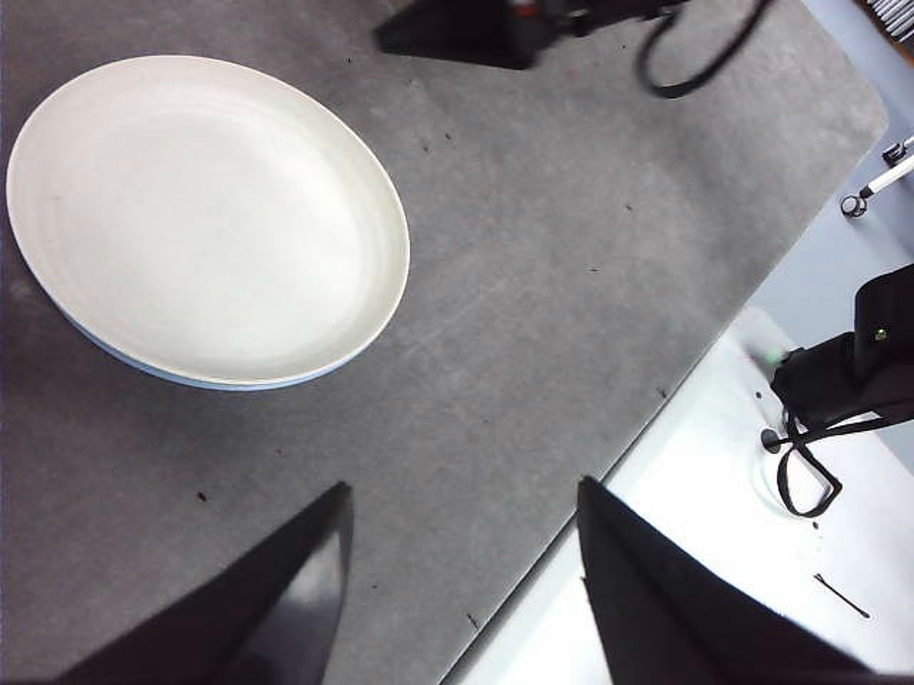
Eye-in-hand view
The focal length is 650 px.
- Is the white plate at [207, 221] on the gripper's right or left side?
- left
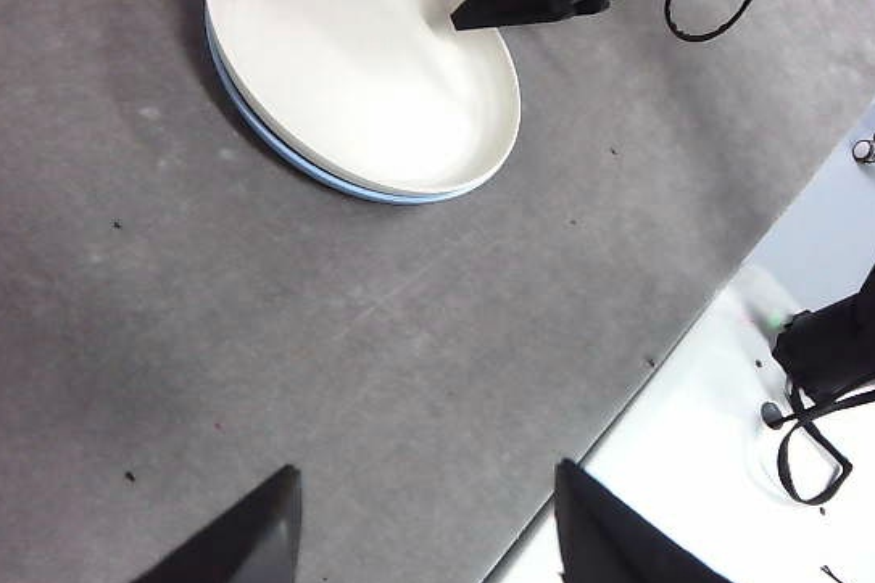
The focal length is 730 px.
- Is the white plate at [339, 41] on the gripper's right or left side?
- left
